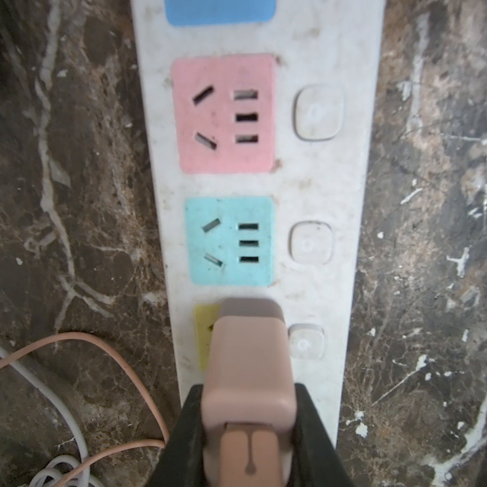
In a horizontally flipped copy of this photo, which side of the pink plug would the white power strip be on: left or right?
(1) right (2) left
2
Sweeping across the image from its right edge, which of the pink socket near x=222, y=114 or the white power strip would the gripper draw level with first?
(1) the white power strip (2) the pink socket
1
